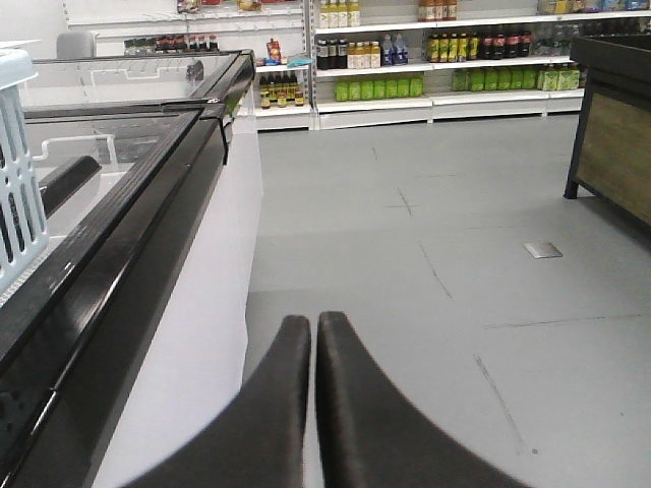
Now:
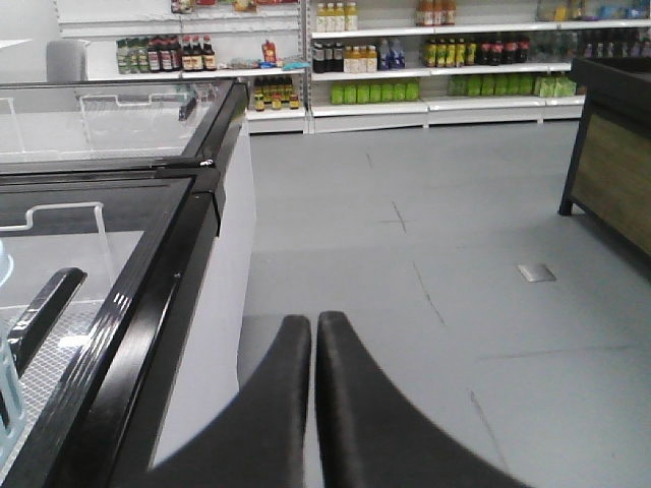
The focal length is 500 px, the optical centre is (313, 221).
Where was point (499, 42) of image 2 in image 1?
[501, 35]
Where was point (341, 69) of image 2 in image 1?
[345, 66]
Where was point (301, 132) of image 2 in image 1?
[307, 129]
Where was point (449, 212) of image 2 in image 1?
[454, 197]
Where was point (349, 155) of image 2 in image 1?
[354, 148]
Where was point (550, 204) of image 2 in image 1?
[556, 189]
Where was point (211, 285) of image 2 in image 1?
[219, 211]
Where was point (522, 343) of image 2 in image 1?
[529, 311]
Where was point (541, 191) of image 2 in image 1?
[546, 177]
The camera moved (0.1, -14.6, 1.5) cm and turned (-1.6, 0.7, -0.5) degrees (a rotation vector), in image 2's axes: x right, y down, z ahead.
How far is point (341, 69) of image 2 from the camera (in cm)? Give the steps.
In image 1: (345, 66)
Lens distortion: small
Without the rotation = (345, 66) rotated by (1.6, -0.7, 0.5) degrees = (341, 51)
Disparity in y = 51 - 69 = -18 px
Pixels from centre = 51 - 221 = -170 px
Depth = (focal length * move down - pixels from centre * move ahead) / disparity = (500 * (-14.6) - (-170) * 1.5) / (-18) = (-7300 - (-255)) / (-18) = -7045 / (-18) = 391.4 cm
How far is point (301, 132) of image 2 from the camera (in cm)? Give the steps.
In image 1: (307, 129)
Lens distortion: small
Without the rotation = (307, 129) rotated by (1.6, -0.7, 0.5) degrees = (302, 114)
Disparity in y = 114 - 132 = -18 px
Pixels from centre = 114 - 221 = -107 px
Depth = (focal length * move down - pixels from centre * move ahead) / disparity = (500 * (-14.6) - (-107) * 1.5) / (-18) = (-7300 - (-160.5)) / (-18) = -7139.5 / (-18) = 396.6 cm
